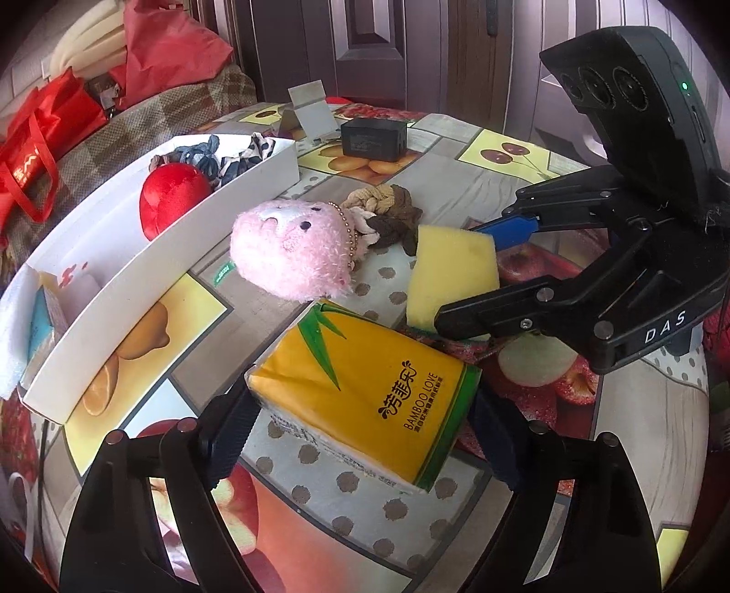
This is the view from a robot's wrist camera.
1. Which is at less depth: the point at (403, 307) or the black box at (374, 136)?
The point at (403, 307)
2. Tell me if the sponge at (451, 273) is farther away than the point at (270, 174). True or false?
False
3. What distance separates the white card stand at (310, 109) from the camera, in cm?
29.9 centimetres
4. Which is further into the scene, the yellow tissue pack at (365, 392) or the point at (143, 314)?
The point at (143, 314)
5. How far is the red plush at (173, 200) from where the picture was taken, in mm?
144 millimetres
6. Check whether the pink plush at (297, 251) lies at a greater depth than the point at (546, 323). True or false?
True
